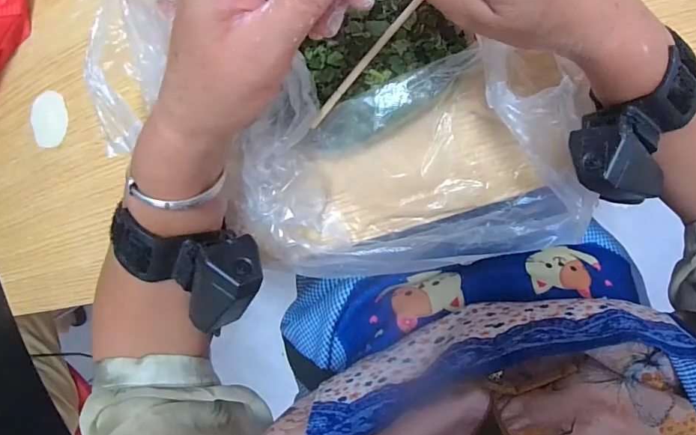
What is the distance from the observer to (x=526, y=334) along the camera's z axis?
22.8cm

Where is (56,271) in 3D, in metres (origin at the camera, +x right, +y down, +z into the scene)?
(-0.264, 0.058, 0.359)

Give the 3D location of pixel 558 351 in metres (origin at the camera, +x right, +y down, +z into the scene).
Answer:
(0.106, 0.073, 0.214)

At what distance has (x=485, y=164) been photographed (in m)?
0.280

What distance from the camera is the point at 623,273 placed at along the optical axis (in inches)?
15.47

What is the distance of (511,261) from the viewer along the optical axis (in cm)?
38.8

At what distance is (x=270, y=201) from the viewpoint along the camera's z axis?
0.275 m

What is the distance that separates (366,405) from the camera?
0.825ft

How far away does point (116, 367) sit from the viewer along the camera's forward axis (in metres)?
0.277

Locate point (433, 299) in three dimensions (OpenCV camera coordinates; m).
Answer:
(0.070, 0.070, 0.380)

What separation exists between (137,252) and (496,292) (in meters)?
0.273

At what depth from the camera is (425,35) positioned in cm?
26.1

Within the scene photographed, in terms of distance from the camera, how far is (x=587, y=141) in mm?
204
